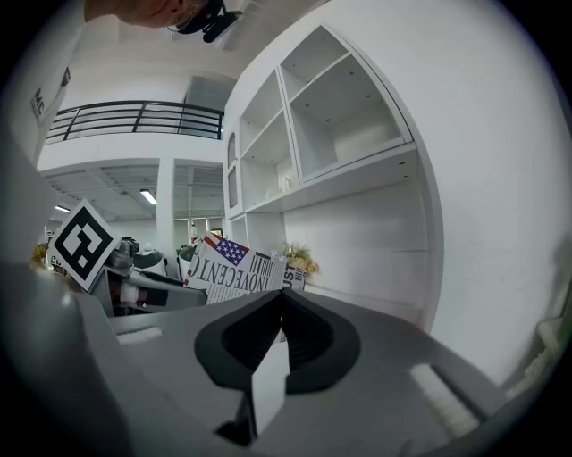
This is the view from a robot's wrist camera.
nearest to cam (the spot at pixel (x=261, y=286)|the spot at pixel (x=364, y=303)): spot at pixel (x=261, y=286)
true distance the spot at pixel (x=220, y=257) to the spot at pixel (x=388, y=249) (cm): 51
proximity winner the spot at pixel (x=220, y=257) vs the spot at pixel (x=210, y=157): spot at pixel (x=220, y=257)
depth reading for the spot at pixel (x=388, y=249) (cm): 41
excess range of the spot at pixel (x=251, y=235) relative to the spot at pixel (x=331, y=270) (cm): 10
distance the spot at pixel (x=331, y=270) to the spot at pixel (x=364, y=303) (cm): 21
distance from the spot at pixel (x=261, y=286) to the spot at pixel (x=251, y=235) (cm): 49
